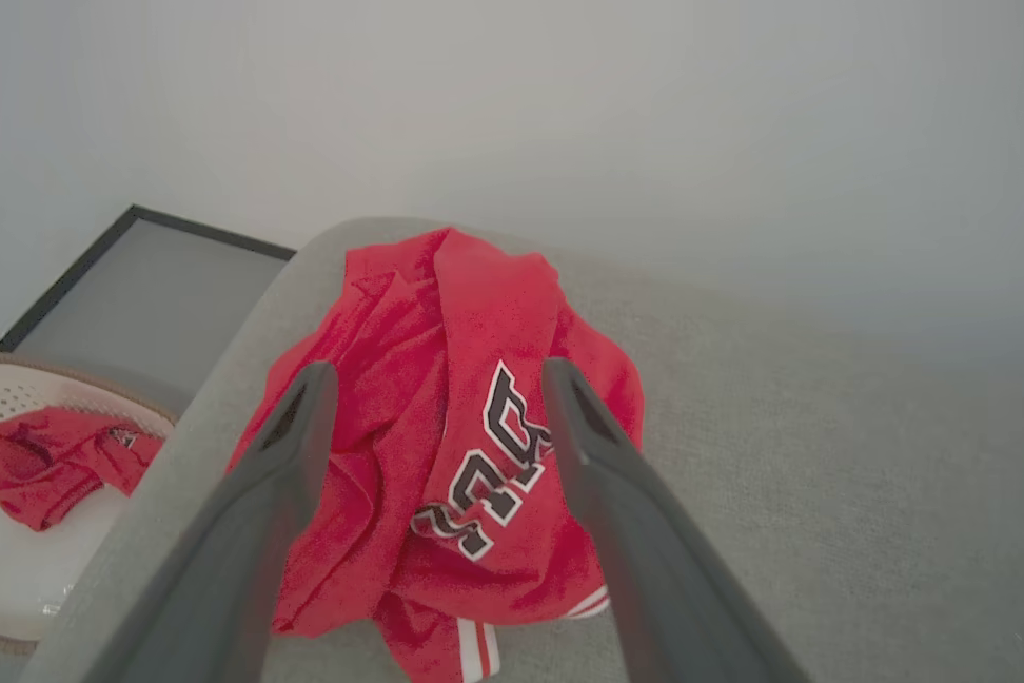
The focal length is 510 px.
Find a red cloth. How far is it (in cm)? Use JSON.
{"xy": [441, 550], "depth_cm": 19.8}
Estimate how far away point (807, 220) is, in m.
0.52
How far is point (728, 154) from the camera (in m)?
0.50
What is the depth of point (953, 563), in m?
0.25
